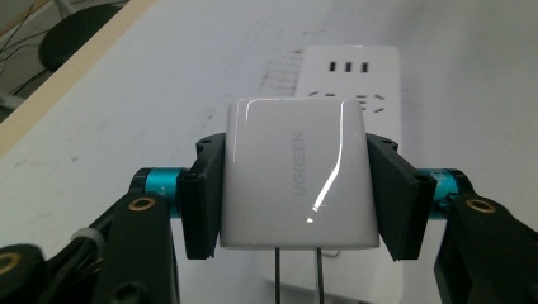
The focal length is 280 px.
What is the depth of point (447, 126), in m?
0.23
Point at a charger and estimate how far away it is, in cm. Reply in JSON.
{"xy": [297, 196], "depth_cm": 8.7}
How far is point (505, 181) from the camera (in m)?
0.20
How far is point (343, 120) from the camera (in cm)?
9.1
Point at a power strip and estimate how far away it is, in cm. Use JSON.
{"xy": [347, 71], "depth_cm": 24.6}
